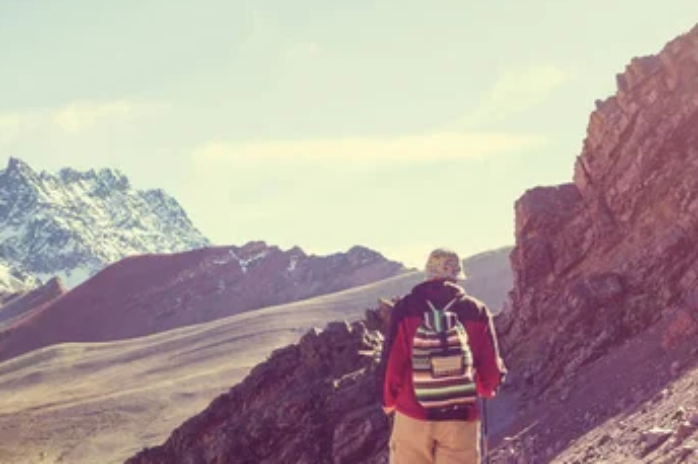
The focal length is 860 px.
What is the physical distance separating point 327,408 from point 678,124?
13537 millimetres

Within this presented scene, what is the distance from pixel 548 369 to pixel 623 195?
6.32m

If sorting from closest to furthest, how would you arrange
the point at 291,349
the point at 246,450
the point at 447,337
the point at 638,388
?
1. the point at 447,337
2. the point at 638,388
3. the point at 246,450
4. the point at 291,349

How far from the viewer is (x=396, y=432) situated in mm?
7765

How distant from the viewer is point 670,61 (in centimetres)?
2623

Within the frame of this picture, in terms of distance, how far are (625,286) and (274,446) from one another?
11.3 meters

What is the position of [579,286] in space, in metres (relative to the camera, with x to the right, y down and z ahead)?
(6.88, 1.64, 25.19)

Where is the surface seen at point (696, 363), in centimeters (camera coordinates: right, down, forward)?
(641, 244, 1529)

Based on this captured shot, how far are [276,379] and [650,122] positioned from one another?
14918mm

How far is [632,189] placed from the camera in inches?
1016

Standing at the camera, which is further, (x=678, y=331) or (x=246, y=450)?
(x=246, y=450)

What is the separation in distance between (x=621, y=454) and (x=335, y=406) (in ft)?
50.5

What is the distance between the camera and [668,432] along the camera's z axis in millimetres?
10721

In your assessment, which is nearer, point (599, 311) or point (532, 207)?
point (599, 311)

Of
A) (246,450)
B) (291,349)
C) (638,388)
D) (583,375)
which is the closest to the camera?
(638,388)

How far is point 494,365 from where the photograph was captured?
24.5 ft

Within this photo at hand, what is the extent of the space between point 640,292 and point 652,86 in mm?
7292

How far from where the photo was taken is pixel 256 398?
29.4m

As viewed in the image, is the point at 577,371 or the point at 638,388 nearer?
the point at 638,388

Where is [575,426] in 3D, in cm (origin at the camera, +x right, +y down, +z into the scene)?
(440, 380, 1641)

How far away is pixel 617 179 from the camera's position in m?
26.7

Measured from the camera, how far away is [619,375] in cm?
1884

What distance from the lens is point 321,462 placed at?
80.0ft
